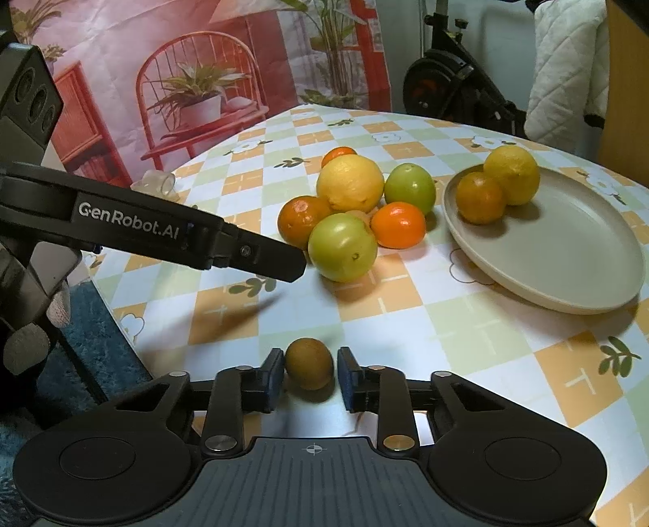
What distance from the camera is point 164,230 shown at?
90 mm

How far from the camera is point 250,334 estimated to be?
199mm

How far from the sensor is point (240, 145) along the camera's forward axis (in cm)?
48.5

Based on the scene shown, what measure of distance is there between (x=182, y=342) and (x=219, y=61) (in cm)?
94.2

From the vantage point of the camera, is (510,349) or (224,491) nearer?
(224,491)

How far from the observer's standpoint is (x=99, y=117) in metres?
0.68

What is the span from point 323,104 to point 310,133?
648 mm

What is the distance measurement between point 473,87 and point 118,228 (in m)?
1.28

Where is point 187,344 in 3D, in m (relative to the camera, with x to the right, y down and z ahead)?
(-0.090, 0.044, 0.204)

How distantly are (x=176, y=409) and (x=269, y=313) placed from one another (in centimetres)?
14.1

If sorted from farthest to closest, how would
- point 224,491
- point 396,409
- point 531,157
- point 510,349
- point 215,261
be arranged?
point 531,157 → point 510,349 → point 215,261 → point 396,409 → point 224,491

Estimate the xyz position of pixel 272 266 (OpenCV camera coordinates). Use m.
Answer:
(-0.019, -0.008, 0.146)

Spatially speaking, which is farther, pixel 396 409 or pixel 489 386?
pixel 489 386

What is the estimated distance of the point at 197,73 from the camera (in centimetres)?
73.8

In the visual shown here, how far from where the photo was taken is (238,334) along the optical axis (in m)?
0.20

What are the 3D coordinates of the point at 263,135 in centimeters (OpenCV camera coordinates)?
(-8.7, -26.9, 50.0)

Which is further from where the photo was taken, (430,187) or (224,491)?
(430,187)

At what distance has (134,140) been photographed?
0.79 meters

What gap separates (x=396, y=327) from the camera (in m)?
0.18

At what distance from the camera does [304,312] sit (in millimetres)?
204

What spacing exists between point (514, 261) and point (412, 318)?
0.10 meters

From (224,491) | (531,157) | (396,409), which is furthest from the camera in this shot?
(531,157)

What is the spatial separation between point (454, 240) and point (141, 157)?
3.251 ft
